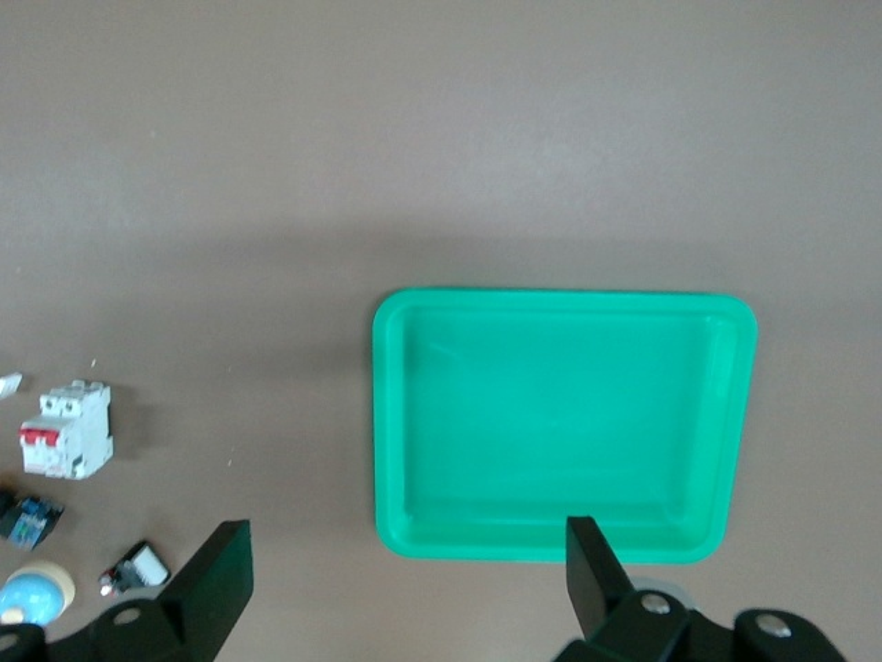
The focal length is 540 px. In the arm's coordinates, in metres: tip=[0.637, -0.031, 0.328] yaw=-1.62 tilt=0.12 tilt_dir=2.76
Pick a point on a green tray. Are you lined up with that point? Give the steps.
Green tray: at (531, 407)
Where the gripper would land: (442, 318)
Gap right in the picture ≈ 0.083 m
Gap up in the picture ≈ -0.087 m
Picture right, in the arm's axes = (cos(yaw), sin(yaw)) = (cos(-1.62), sin(-1.62)) = (-0.049, -0.999)
Picture up, in the arm's axes = (-sin(yaw), cos(yaw)) = (0.999, -0.049)
Move = gap right × picture right + gap up × picture up = 0.083 × (-0.049, -0.999) + (-0.087) × (0.999, -0.049) = (-0.091, -0.079) m
New position = tip + move = (0.637, -0.031) + (-0.091, -0.079) = (0.546, -0.110) m
Distance to move = √((-0.091)² + (-0.079)²) = 0.121 m
Lined up (within 0.02 m)? 0.121 ≥ 0.02, so no
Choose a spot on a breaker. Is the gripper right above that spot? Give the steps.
Breaker: at (65, 442)
Where the gripper would land: (442, 318)
Gap right in the picture ≈ -0.321 m
Gap up in the picture ≈ -0.093 m
Picture right, in the arm's axes = (cos(yaw), sin(yaw)) = (cos(-1.62), sin(-1.62)) = (-0.049, -0.999)
Picture up, in the arm's axes = (-sin(yaw), cos(yaw)) = (0.999, -0.049)
Move = gap right × picture right + gap up × picture up = -0.321 × (-0.049, -0.999) + (-0.093) × (0.999, -0.049) = (-0.077, 0.325) m
New position = tip + move = (0.637, -0.031) + (-0.077, 0.325) = (0.560, 0.294) m
Distance to move = √((-0.077)² + 0.325²) = 0.334 m
Lined up (within 0.02 m)? 0.334 ≥ 0.02, so no
